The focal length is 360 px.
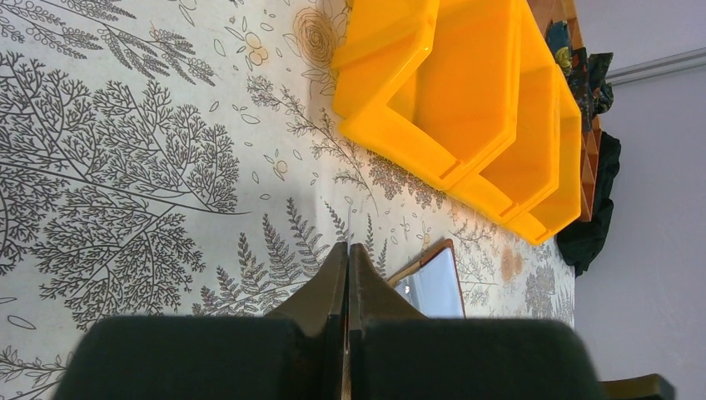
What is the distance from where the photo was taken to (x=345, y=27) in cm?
25.6

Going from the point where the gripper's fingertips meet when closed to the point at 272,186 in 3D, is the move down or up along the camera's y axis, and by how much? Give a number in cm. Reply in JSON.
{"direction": "up", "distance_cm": 2.9}

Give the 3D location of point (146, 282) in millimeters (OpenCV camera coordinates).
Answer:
(-91, 35, 155)

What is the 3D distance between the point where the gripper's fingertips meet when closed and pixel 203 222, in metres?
0.08

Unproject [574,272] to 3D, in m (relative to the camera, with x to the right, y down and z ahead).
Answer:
(0.452, 0.140, 0.728)

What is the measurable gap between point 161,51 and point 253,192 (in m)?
0.08

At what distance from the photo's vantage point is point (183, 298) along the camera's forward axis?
6.56 inches

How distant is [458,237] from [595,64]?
0.47 meters

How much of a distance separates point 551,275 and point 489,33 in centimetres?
46.8

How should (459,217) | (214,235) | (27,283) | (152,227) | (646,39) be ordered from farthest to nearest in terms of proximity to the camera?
(646,39) → (459,217) → (214,235) → (152,227) → (27,283)

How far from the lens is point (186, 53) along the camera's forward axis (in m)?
0.17

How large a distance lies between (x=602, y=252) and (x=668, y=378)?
0.25m

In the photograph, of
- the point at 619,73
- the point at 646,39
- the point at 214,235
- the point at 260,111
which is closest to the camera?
the point at 214,235

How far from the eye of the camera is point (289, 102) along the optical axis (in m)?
0.22

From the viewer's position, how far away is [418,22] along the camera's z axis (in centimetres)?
18.7

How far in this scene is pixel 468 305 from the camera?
37.6 cm

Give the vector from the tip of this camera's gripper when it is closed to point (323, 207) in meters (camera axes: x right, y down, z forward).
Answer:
(-0.018, -0.017, 0.084)

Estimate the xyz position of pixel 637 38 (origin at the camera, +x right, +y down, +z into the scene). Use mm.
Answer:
(571, -333, 715)

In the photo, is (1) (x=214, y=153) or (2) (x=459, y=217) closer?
(1) (x=214, y=153)

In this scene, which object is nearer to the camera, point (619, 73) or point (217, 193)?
point (217, 193)

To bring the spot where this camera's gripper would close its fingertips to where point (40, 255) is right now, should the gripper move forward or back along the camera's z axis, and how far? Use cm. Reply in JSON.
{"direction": "back", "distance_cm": 1.9}

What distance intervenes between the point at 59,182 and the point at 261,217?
90 millimetres

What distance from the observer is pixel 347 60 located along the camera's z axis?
228 mm

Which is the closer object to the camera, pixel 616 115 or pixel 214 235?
pixel 214 235

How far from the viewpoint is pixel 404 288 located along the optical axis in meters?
0.28

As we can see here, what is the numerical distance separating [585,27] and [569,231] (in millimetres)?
414

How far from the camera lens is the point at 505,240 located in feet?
1.51
